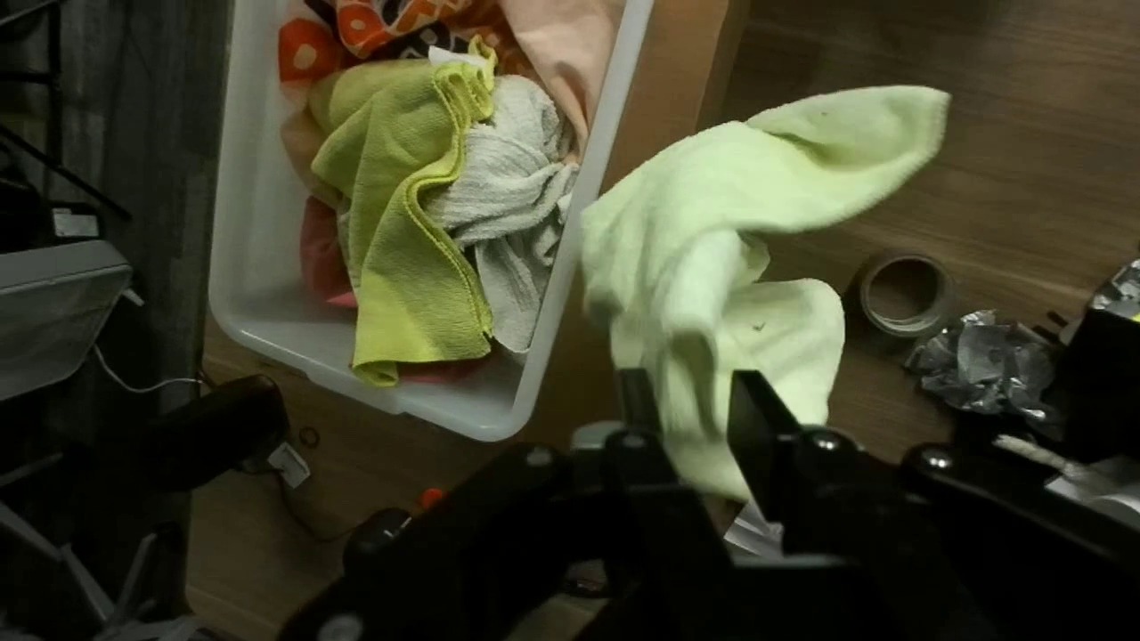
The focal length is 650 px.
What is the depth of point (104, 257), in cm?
182.6
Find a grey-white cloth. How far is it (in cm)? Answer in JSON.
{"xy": [496, 207], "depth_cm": 40.0}
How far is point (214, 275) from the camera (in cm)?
49.0
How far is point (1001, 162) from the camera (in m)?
0.66
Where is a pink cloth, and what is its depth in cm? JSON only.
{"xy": [564, 29], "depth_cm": 41.0}
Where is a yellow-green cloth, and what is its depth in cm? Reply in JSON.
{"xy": [397, 108], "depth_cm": 42.4}
